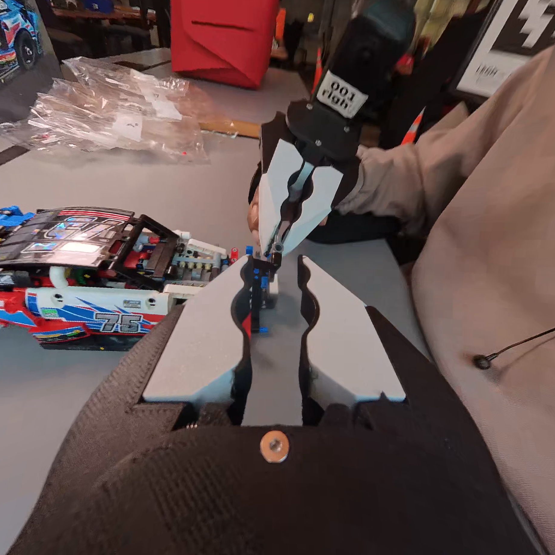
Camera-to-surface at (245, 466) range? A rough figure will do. 5 centimeters
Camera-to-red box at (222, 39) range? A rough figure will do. 74 centimeters
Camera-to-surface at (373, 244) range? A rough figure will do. 36 centimeters
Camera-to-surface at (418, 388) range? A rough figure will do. 7 centimeters
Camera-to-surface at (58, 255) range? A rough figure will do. 17 centimeters
